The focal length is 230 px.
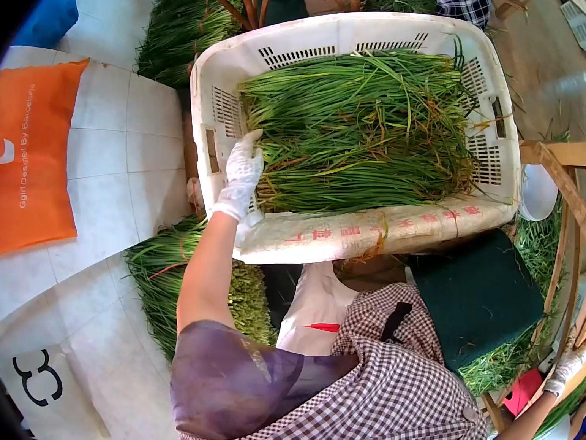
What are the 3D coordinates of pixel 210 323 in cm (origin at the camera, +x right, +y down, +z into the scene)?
(-10.3, 12.2, 25.0)

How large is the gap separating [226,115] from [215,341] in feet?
1.656

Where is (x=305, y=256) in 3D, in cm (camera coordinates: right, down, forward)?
(2.2, 6.6, 42.4)

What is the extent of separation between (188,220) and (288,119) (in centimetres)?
43.1

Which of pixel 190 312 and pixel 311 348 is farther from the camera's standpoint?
pixel 311 348

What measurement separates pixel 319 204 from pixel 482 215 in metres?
0.407

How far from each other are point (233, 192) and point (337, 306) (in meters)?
0.331

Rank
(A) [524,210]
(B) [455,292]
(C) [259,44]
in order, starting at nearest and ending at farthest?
1. (B) [455,292]
2. (C) [259,44]
3. (A) [524,210]

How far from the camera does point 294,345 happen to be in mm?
372

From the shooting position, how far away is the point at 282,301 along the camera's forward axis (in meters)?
0.873

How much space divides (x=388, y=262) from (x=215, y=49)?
2.739 feet

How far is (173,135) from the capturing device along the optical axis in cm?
75.0

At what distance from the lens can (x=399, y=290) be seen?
46.2 cm

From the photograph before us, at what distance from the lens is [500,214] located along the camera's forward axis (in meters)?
0.341

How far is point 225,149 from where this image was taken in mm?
522

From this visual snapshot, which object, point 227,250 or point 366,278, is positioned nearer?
point 227,250

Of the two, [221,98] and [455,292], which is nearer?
[455,292]

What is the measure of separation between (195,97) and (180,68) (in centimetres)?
51.1

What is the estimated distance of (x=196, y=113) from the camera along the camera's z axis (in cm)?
42.0

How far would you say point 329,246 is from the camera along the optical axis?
414 millimetres

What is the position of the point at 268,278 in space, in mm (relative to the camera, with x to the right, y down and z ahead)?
(-102, 236, 931)

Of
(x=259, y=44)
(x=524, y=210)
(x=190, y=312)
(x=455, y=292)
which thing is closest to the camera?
(x=190, y=312)

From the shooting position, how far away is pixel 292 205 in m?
0.645
